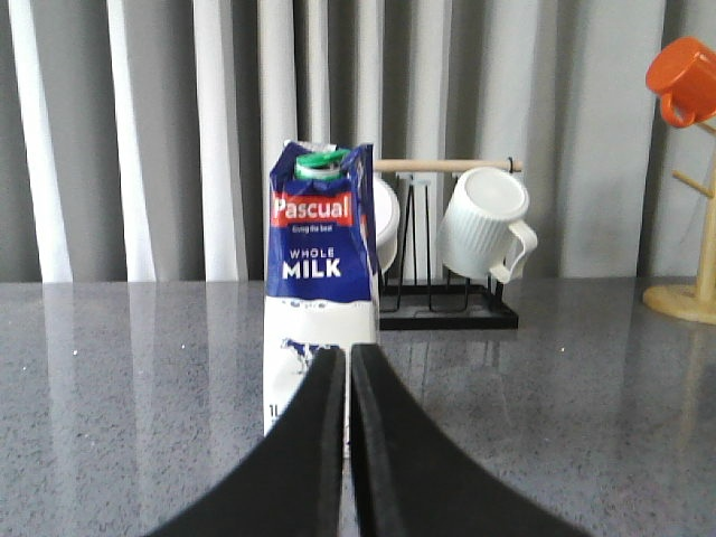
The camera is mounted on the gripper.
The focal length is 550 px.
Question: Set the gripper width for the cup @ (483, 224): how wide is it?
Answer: 100 mm

